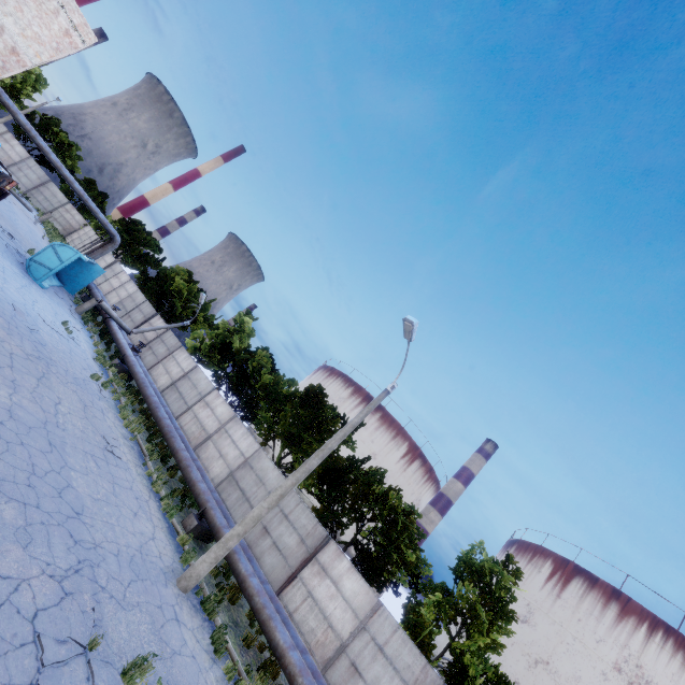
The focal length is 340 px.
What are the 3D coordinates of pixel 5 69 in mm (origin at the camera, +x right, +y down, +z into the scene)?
(-21705, -17612, 22178)

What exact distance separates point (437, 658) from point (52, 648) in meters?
13.5

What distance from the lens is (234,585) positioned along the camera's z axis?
12.3 meters

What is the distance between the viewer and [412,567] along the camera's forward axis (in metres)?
16.3

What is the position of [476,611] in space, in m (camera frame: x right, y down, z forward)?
(5.25, 10.50, 13.43)

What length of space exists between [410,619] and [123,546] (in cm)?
1032

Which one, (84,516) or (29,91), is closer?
(84,516)

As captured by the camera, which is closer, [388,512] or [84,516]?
[84,516]

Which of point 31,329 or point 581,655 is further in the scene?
point 581,655

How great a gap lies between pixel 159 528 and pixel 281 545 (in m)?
5.23

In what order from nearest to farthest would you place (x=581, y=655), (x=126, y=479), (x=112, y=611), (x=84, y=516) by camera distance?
(x=112, y=611), (x=84, y=516), (x=126, y=479), (x=581, y=655)

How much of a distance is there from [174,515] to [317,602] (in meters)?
6.28

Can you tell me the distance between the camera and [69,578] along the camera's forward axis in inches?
261

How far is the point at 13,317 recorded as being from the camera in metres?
13.3

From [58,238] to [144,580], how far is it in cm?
4736

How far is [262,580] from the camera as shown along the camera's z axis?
11975 millimetres

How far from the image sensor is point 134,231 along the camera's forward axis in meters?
44.7

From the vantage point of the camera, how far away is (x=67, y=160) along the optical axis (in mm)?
48568

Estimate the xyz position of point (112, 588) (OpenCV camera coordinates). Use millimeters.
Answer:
(-4975, 5322, 7421)

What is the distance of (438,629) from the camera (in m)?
14.6

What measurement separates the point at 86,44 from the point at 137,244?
2633 cm

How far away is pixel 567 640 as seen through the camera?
55.4 m

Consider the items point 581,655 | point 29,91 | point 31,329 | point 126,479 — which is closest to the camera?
point 126,479
